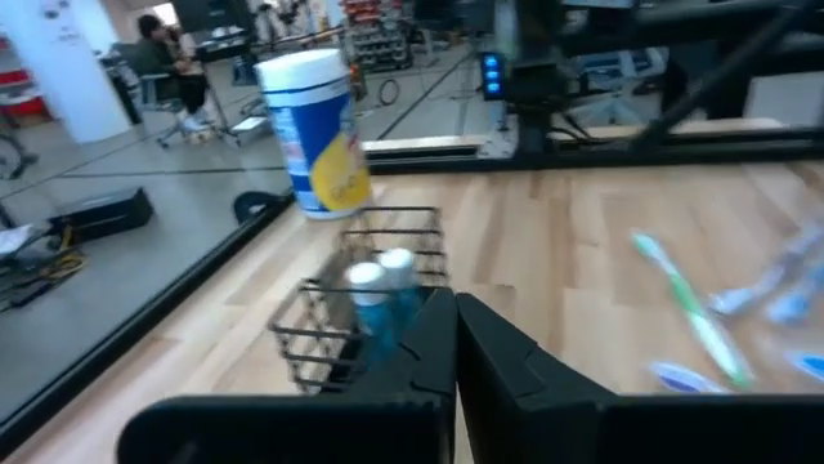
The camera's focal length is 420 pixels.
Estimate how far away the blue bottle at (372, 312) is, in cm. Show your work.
Actual span ≈ 2.3 cm
Edges: (358, 316), (391, 309)
Apparent span = √((391 - 358)² + (316 - 309)²) = 34 px
Distance = focal length × actual span / apparent span = 420 × 2.3 / 34 = 28.4 cm
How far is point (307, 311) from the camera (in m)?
0.39
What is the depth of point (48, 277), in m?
2.36
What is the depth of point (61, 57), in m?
3.75
